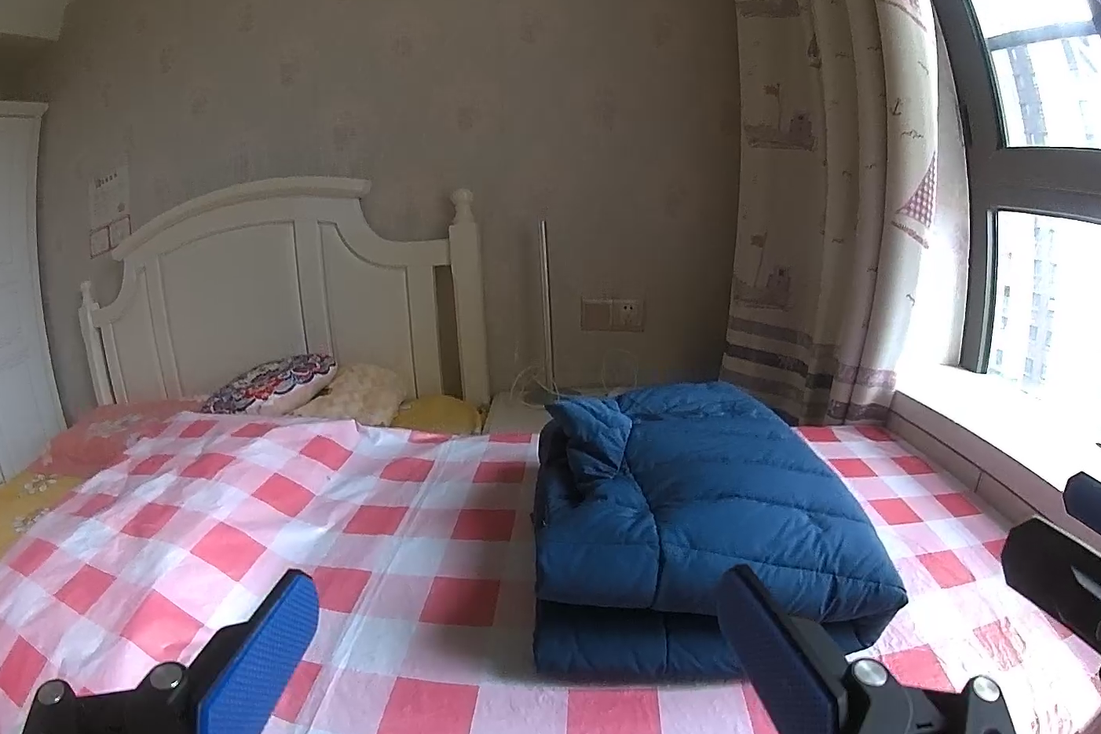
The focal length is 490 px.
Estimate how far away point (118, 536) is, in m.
0.364
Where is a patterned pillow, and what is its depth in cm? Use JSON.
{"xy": [277, 386], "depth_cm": 100.4}
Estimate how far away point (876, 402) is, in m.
0.610
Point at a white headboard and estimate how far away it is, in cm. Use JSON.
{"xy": [251, 273], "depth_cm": 121.6}
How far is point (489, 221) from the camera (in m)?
1.185
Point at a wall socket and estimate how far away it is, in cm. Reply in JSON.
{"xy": [600, 315], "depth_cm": 126.3}
